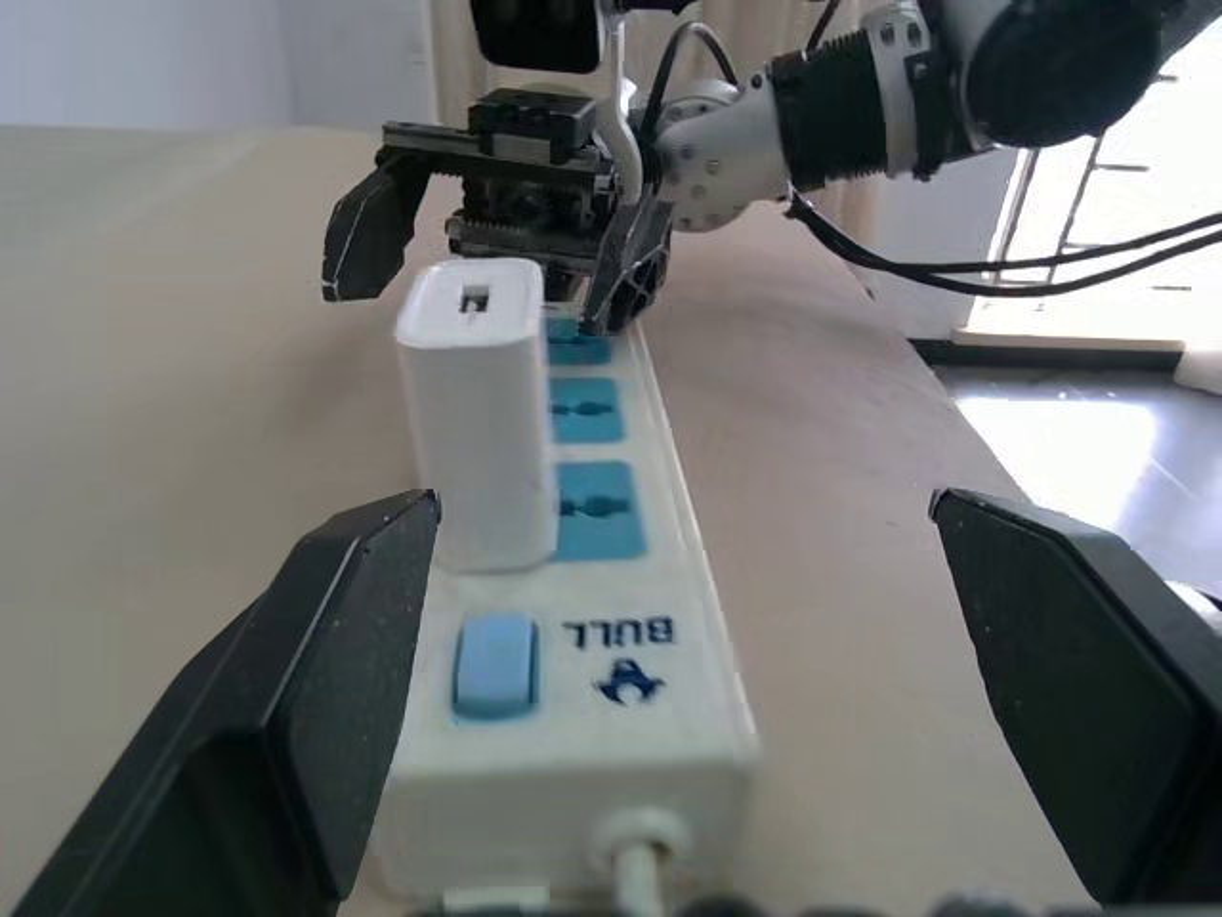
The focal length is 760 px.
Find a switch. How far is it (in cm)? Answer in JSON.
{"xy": [491, 669], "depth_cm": 11.7}
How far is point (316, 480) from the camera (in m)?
0.217
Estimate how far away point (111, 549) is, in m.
0.190
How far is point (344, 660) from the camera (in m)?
0.068
